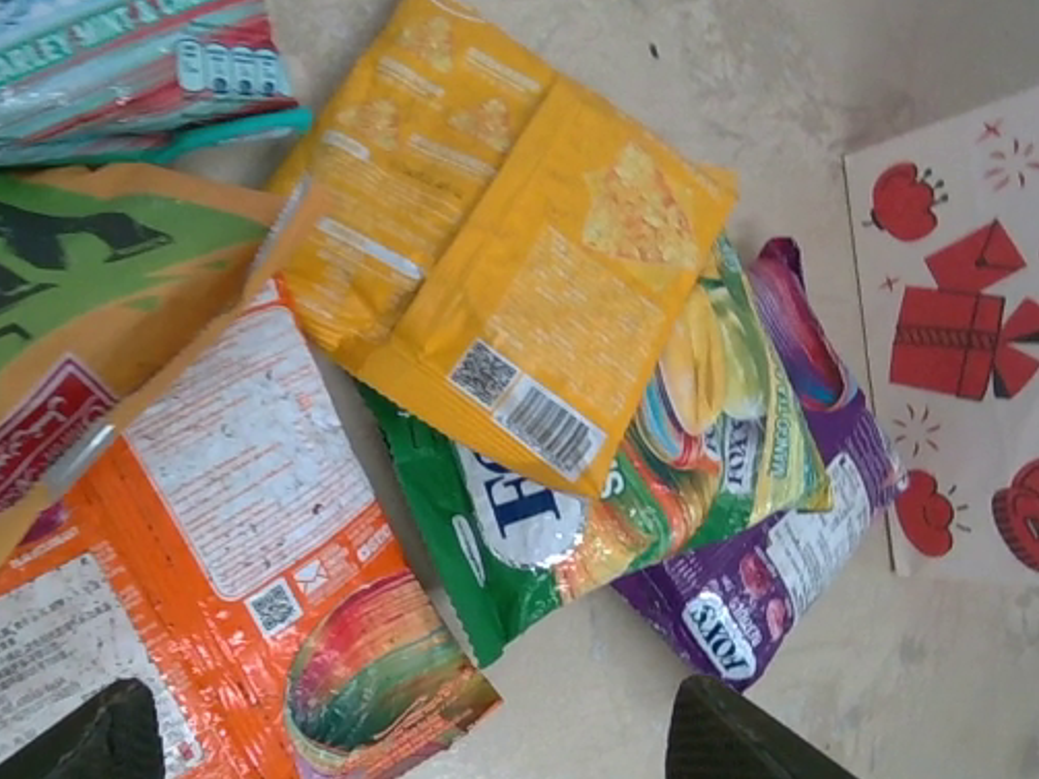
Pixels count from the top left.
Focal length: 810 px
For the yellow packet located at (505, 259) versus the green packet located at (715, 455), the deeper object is the green packet.
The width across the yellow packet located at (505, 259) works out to 4.8 in.
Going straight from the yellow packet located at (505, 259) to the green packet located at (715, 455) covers 4.1 in.
